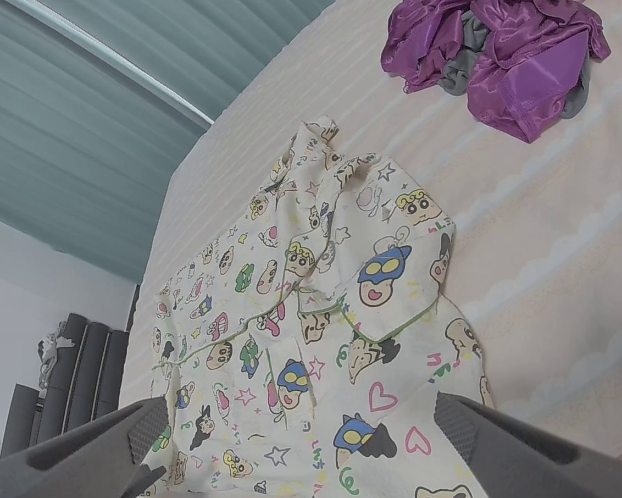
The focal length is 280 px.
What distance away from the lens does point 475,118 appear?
0.898 feet

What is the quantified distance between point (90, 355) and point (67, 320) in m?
0.347

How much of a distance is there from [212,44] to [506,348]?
5.699ft

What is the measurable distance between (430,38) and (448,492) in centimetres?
43.8

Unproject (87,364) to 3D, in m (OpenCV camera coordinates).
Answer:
(-1.596, 0.816, 1.584)

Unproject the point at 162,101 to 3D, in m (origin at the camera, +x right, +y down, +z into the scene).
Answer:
(-0.851, -0.870, 1.425)

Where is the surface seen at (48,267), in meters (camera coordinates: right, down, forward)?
(-2.133, 0.129, 1.754)

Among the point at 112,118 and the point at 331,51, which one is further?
the point at 112,118

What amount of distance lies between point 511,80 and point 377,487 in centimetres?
36.3

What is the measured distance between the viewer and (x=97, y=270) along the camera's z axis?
7.002 ft

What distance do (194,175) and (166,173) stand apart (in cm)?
93.4

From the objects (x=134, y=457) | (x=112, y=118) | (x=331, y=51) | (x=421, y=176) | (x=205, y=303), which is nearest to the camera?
(x=134, y=457)

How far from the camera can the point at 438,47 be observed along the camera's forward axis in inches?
11.20

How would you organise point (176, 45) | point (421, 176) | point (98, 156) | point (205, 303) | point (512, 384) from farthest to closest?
1. point (98, 156)
2. point (176, 45)
3. point (205, 303)
4. point (421, 176)
5. point (512, 384)

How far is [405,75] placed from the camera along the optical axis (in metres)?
0.368

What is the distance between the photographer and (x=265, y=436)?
0.251 m

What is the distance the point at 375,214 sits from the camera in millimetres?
307

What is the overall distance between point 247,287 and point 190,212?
1.745ft

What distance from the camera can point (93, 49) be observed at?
106.0 centimetres

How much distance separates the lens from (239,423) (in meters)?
0.279

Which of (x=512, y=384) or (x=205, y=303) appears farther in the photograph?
(x=205, y=303)

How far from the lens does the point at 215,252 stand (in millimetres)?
534

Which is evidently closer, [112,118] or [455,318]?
[455,318]
